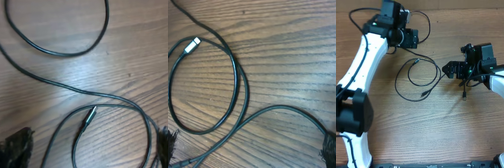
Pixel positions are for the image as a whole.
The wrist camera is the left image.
* **the plug at <89, 115> fingertip range (metres):** 0.146
